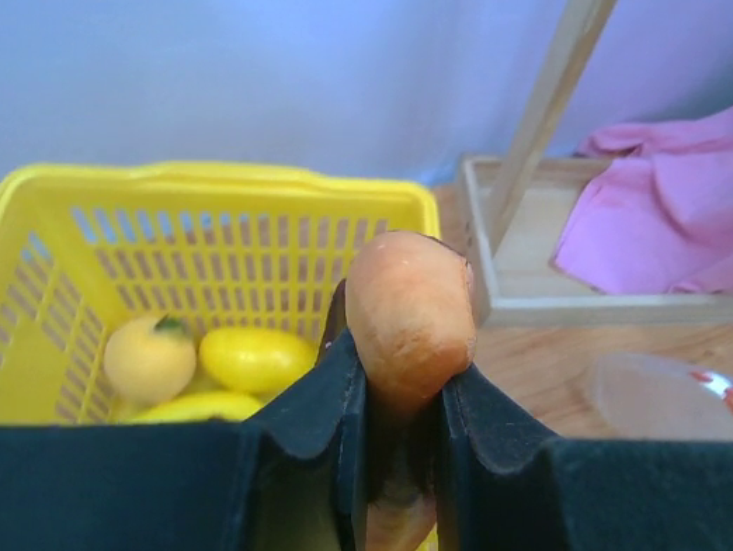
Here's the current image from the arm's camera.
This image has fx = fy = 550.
What distance is point (489, 293) from the camera at, in inches? Just the number.
24.0

What distance is point (107, 316) from the camera at, in inches? Just the number.
20.9

What distance is point (9, 58) from the camera at, in inches? Just the number.
18.9

What distance is point (375, 308) from the camera at, in inches? Just the number.
4.0

What distance is point (539, 252) from the camera at, in inches? Just the number.
27.7

What distance is point (656, 35) from the camera at, in inches? Just the number.
26.5

